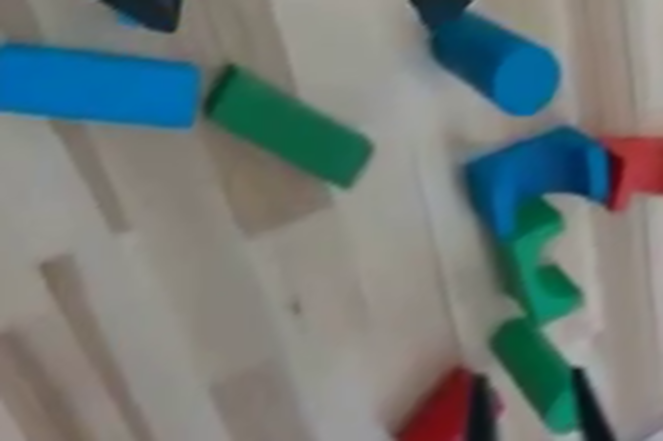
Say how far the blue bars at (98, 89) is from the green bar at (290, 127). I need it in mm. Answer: 80 mm
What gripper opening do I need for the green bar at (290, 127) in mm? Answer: 26 mm
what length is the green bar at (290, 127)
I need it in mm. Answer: 77 mm
